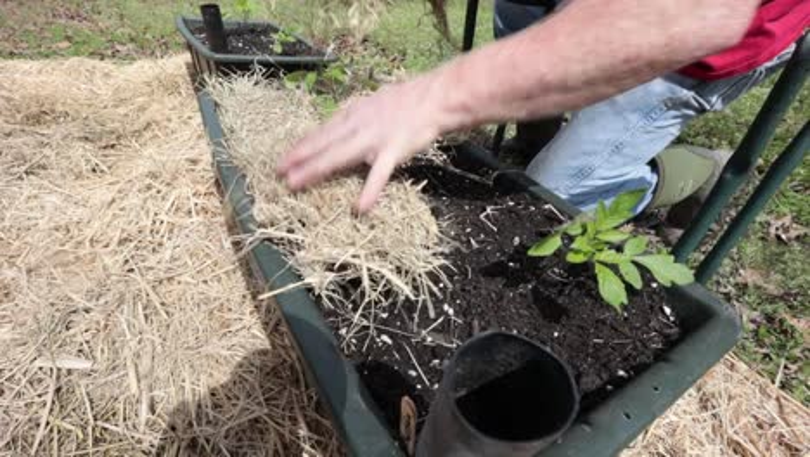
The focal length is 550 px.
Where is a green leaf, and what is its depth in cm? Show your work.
Pixel: (667, 269)
Opposite edges: (636, 257), (693, 279)
Apparent size = sqrt((693 - 636)^2 + (279 - 257)^2) = 61 px
Actual size: about 6.2 cm
Depth = focal length * actual size / apparent size = 550 * 6.2 / 61 = 55.9 cm
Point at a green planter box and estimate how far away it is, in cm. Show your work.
Pixel: (241, 59)
Opposite edges: (186, 44), (336, 59)
Apparent size = sqrt((336 - 186)^2 + (59 - 44)^2) = 151 px
Actual size: about 31.9 cm
Depth = focal length * actual size / apparent size = 550 * 31.9 / 151 = 116.2 cm
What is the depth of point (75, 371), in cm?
74.1
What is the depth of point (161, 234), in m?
0.95
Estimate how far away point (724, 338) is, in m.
0.55
